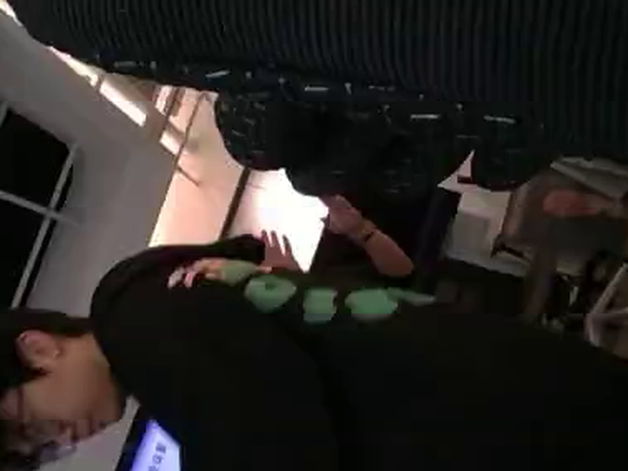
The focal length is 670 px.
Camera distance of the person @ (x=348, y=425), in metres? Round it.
Roughly 0.63 m from the viewpoint.
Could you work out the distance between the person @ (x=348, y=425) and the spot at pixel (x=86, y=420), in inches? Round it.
About 14 in, straight-line.
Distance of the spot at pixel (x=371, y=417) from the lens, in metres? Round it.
Looks like 0.63 m.
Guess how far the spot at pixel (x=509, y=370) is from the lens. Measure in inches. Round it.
25 in or so.
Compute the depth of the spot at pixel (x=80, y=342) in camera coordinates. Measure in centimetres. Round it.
Roughly 80 cm.
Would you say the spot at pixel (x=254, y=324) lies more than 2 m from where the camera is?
No
